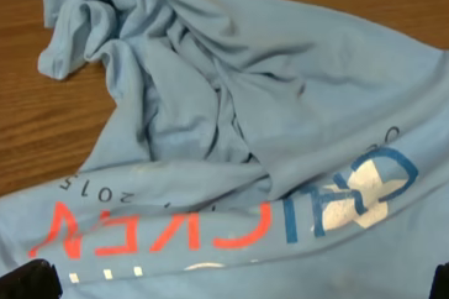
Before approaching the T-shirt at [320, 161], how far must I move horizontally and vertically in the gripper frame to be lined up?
0.060 m right, 0.082 m down
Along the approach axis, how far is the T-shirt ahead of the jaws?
0.215 m
